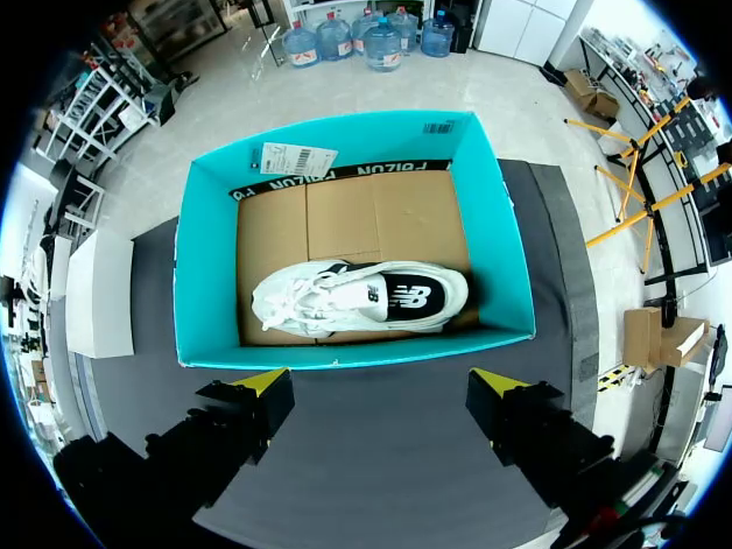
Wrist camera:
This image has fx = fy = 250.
Operator: Depth reading at the surface at (267,153)?
Robot: About 30 centimeters
Operator: Compare the depth of the brown cardboard liner at (342,223) and the paper tag at (291,161); which is closer to the camera?
Robot: The paper tag
Operator: The surface at (451,436) is how far from the camera?
Robot: About 32 centimeters
Operator: distance from camera to the teal shoebox at (206,264)?
Robot: About 31 centimeters
Operator: Which is further off, the surface at (440,94) or the surface at (564,368)?
Robot: The surface at (440,94)
Operator: What distance is the surface at (561,319) from the camera at?
Robot: About 34 centimeters
Operator: Work out how far the surface at (451,436) is from the teal shoebox at (206,264).
Robot: About 47 centimeters
Operator: What's the depth of the surface at (572,401) in this frame?
Robot: About 30 centimeters
